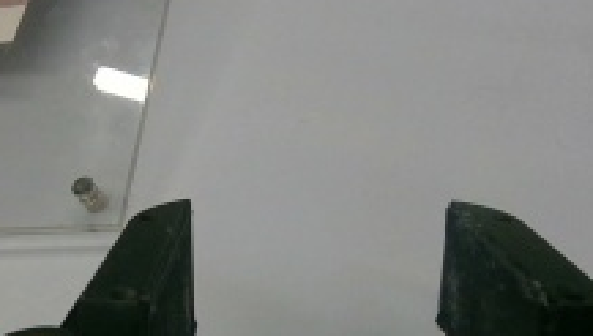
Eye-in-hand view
Query: what is distance of the spot at 452,290 to the camera
Result: 98 millimetres
Query: What's the depth to the spot at 64,146?
Result: 236 millimetres
Query: Which is the more faraway one, the spot at 94,247 or the spot at 468,4?
Result: The spot at 468,4
